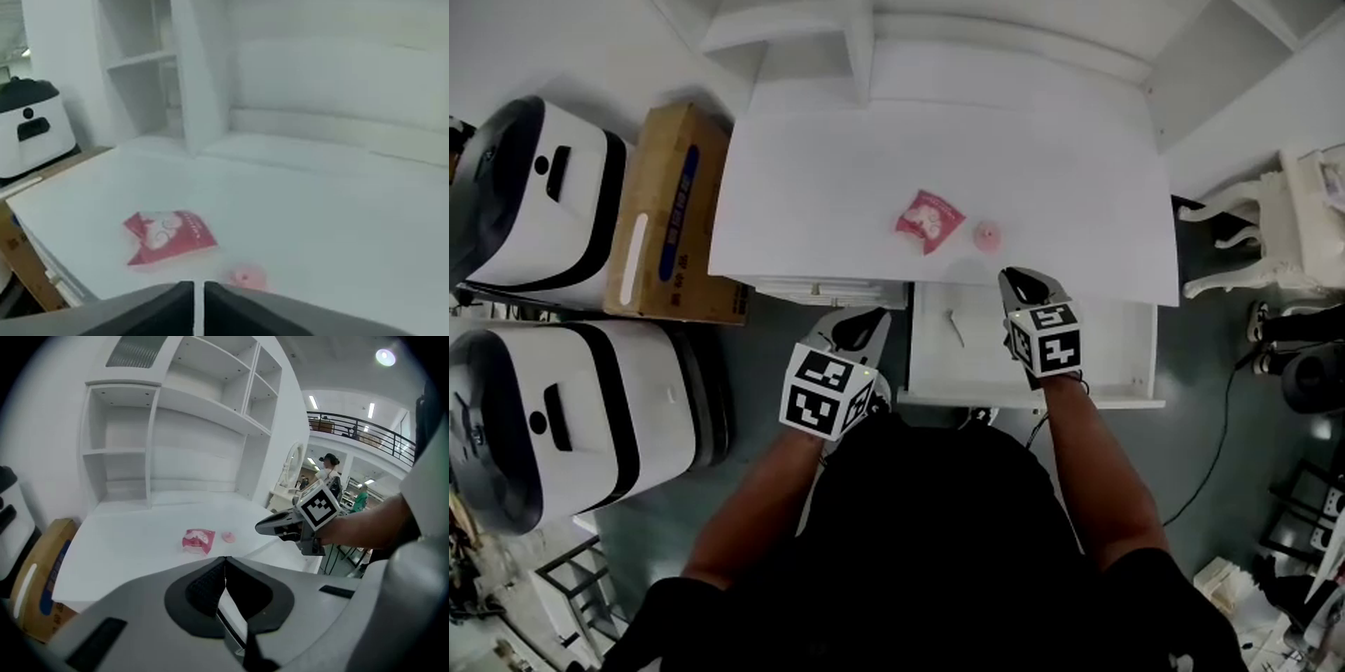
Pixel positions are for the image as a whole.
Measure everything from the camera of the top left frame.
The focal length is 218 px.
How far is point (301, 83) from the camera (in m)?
0.539
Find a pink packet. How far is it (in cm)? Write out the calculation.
Location: (165, 235)
Opposite edges: (140, 239), (210, 232)
Apparent size = sqrt((210 - 140)**2 + (239 - 232)**2) = 70 px
True size ~ 8.6 cm
Distance from the camera = focal length * true size / apparent size = 218 * 8.6 / 70 = 26.8 cm
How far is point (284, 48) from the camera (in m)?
0.525
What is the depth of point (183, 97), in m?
0.480
